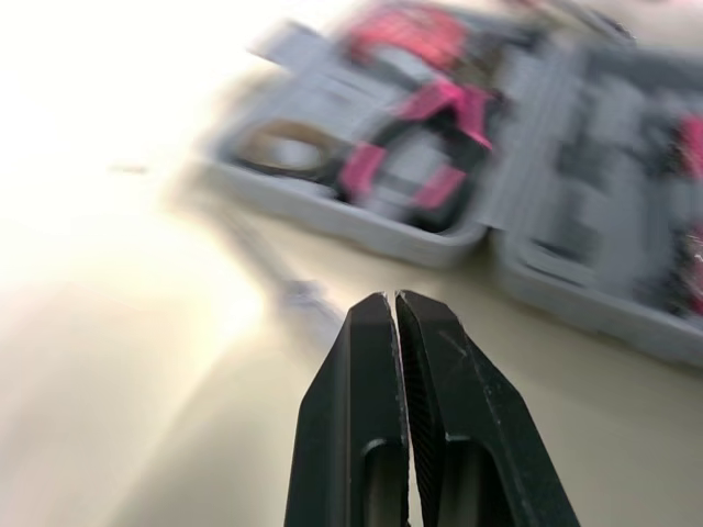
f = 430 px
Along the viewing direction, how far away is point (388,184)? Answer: About 15.9 centimeters
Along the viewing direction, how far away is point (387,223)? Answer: About 15.0 centimeters
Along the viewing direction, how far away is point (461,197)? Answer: About 15.7 centimeters
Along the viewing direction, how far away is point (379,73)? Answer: About 21.3 centimeters
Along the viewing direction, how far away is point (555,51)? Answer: About 22.9 centimeters
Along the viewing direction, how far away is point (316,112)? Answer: About 19.2 centimeters
